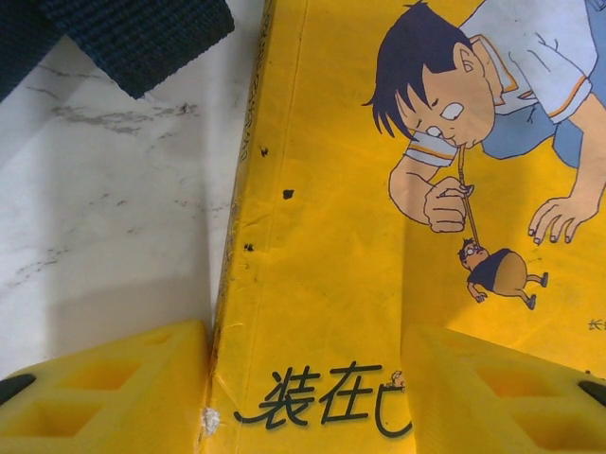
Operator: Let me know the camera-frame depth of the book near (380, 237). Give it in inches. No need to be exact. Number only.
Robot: 4
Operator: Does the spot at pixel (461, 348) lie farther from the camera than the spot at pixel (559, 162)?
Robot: No
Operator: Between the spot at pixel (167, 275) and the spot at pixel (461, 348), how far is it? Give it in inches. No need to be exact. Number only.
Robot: 3
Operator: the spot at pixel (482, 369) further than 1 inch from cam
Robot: Yes
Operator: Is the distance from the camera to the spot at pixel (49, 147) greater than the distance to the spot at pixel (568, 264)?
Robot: No
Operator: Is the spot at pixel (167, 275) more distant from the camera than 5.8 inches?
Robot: No
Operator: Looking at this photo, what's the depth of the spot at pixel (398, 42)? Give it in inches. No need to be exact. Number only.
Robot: 4
